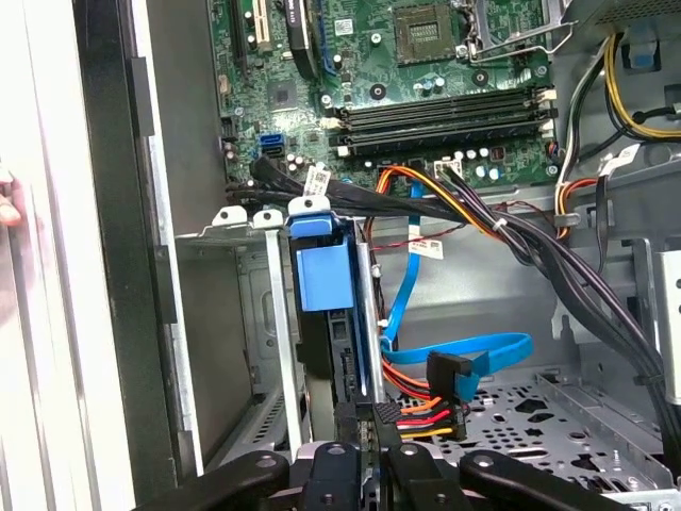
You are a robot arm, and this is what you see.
Which is the far one, the spot at (x=143, y=253) or the spot at (x=596, y=437)? Answer in a sentence. Answer: When the spot at (x=143, y=253) and the spot at (x=596, y=437) are compared by camera distance, the farther is the spot at (x=596, y=437).
Farther one, the spot at (x=193, y=144) or the spot at (x=462, y=48)? Answer in a sentence. Answer: Of the spot at (x=193, y=144) and the spot at (x=462, y=48), the more remote from the camera is the spot at (x=462, y=48).
Tell me the distance from the viewpoint to the spot at (x=482, y=381). (Unit: metres) Answer in a sentence. Answer: The camera sees the spot at (x=482, y=381) at a depth of 0.323 metres.
How much further from the lens than the spot at (x=137, y=70) is the spot at (x=550, y=87)? (Unit: metres) Answer in a sentence. Answer: The front-to-back separation from the spot at (x=137, y=70) back to the spot at (x=550, y=87) is 0.127 metres.
In the actual world, the spot at (x=482, y=381) is how far from the spot at (x=143, y=253)? (Unit: metres) Answer in a sentence. Answer: The spot at (x=143, y=253) lies at a distance from the spot at (x=482, y=381) of about 0.264 metres.
how far is it the spot at (x=596, y=437) to the spot at (x=137, y=70)
(Unit: metres) Answer in a sentence. Answer: The vector from the spot at (x=596, y=437) to the spot at (x=137, y=70) has a length of 0.283 metres.
